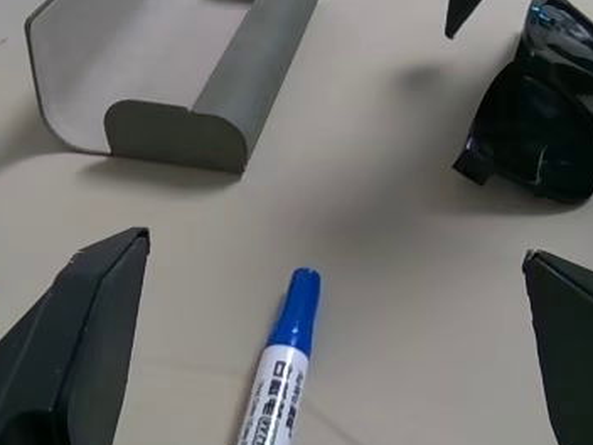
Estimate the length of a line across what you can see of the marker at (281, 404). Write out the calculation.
Real span ≈ 1.3 cm
Edges: (252, 397), (298, 409)
Span in pixels = sqrt((298 - 252)^2 + (409 - 397)^2) = 48 px
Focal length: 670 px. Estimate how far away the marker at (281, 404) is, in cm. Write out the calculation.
Distance from the camera = focal length * real span / span in pixels = 670 * 1.3 / 48 = 18.1 cm
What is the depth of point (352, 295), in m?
0.225
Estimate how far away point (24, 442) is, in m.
0.079
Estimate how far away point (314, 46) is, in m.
0.338
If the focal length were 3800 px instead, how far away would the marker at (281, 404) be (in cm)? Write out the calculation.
Distance from the camera = focal length * real span / span in pixels = 3800 * 1.3 / 48 = 102.9 cm
